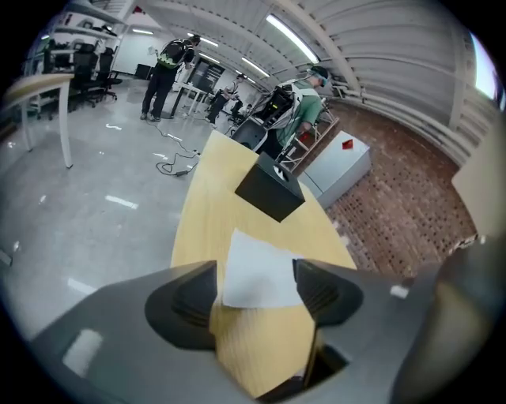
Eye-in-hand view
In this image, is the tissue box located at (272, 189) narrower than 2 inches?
No.

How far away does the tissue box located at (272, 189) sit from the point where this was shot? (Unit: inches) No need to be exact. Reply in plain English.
The tissue box located at (272, 189) appears at a camera distance of 8 inches.

